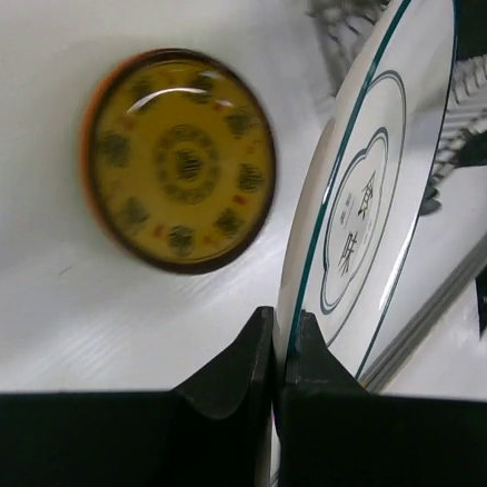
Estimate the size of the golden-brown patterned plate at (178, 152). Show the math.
True size ≈ 14.5 cm
Opposite edges: (178, 49), (178, 271)
Apparent size = 271 − 49 = 222 px
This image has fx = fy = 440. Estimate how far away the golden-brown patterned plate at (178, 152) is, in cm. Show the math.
Distance = focal length × true size / apparent size = 440 × 14.5 / 222 = 28.7 cm
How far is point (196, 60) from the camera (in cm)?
28.8
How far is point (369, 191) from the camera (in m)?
0.169
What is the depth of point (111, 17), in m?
0.270
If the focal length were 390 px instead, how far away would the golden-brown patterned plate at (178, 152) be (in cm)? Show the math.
Distance = focal length × true size / apparent size = 390 × 14.5 / 222 = 25.5 cm
